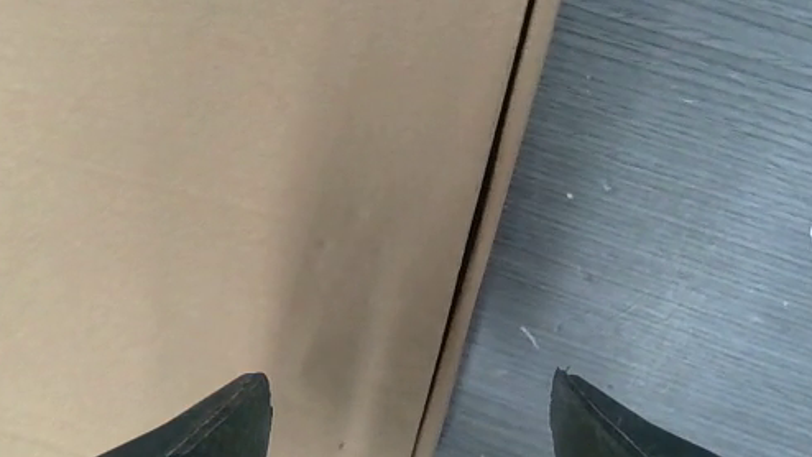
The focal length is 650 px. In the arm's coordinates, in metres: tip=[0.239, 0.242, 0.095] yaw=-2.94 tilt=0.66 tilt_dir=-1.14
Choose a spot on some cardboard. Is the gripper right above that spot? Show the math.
Cardboard: pixel (204, 138)
Going straight down, the gripper lands at: (414, 365)
Offset right in the image ≈ -0.052 m
Offset up in the image ≈ 0.056 m
Image right, in the arm's axes = (cos(yaw), sin(yaw)) = (cos(-2.94), sin(-2.94)) = (-0.980, -0.200)
Image up, in the arm's axes = (-sin(yaw), cos(yaw)) = (0.200, -0.980)
Move = offset right × image right + offset up × image up = -0.052 × (-0.980, -0.200) + 0.056 × (0.200, -0.980) = (0.062, -0.044) m
Goal = tip + move = (0.239, 0.242) + (0.062, -0.044) = (0.301, 0.198) m
Distance to move = √(0.062² + (-0.044)²) = 0.076 m
Lined up (within 0.02 m)? 0.076 ≥ 0.02, so no
